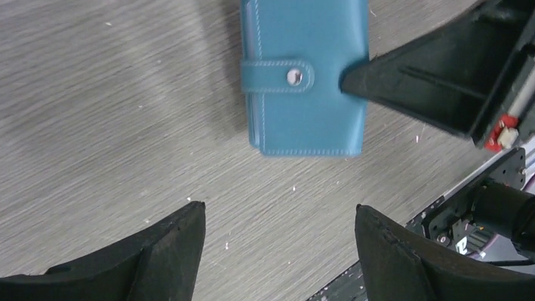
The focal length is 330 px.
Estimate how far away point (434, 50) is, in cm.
17.7
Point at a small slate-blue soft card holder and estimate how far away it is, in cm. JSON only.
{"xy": [305, 23], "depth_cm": 19.1}
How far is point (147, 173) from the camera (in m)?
0.24
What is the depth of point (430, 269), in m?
0.07
